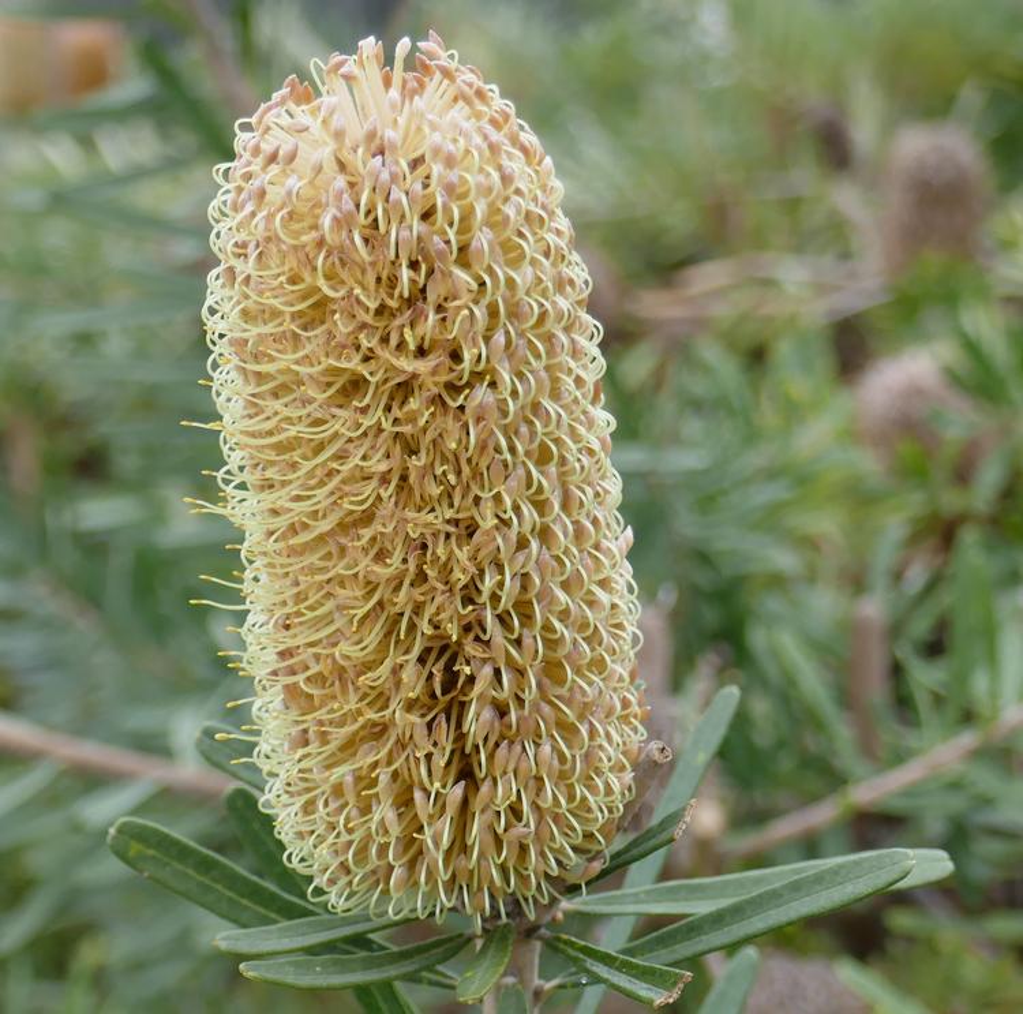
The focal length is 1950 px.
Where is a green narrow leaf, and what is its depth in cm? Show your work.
Pixel: (738, 887)
Endpoints: (566, 909), (951, 860)
Size in pixels = √((951 − 566)² + (909 − 860)²) = 388 px
Real size ≈ 4.4 cm
Depth = focal length × real size / size in pixels = 1950 × 4.4 / 388 = 22.1 cm
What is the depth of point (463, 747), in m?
0.218
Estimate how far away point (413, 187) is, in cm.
20.0
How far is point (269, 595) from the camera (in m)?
0.215
